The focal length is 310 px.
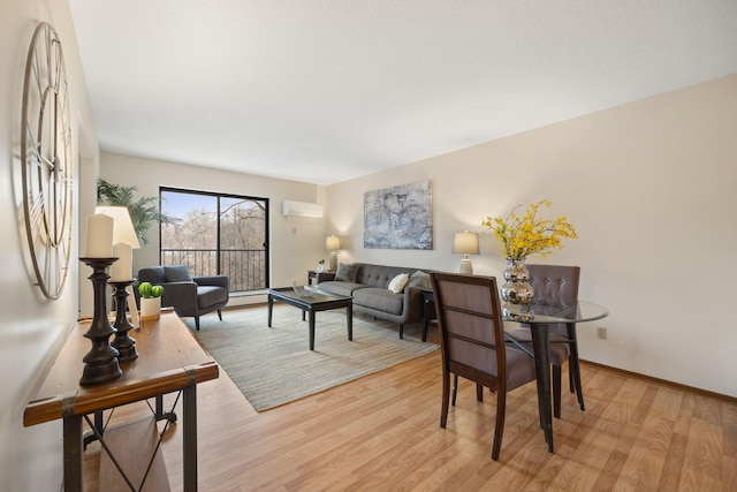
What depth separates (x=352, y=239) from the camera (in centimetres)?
575

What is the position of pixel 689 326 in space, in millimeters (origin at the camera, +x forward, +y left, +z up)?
(2396, -2518, -633)

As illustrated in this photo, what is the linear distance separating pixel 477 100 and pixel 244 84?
6.41 feet

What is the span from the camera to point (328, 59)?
2.10 metres

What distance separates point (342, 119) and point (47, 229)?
2511 millimetres

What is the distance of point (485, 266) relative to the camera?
3705 mm

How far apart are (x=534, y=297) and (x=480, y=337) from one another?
0.98 metres

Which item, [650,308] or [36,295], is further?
[650,308]

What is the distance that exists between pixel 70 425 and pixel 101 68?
2.51 m

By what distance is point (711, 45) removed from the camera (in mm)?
1932

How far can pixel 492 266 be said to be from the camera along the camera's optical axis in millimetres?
3627

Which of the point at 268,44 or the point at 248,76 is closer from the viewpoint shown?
the point at 268,44

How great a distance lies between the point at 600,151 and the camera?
111 inches

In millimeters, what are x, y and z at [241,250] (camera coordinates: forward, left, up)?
(5496, 2291, -83)

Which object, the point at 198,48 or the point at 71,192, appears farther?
the point at 198,48

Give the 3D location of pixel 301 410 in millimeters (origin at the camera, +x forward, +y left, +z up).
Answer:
(2057, 454, -1109)

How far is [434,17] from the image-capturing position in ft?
5.63

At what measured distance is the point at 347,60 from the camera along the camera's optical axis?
6.91 feet

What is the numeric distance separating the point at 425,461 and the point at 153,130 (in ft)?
13.2

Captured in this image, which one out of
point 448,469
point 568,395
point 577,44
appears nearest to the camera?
point 448,469

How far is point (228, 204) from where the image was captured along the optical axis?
535cm

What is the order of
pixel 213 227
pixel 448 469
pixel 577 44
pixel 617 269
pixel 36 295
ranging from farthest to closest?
pixel 213 227
pixel 617 269
pixel 577 44
pixel 448 469
pixel 36 295

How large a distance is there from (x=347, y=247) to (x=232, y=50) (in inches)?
163
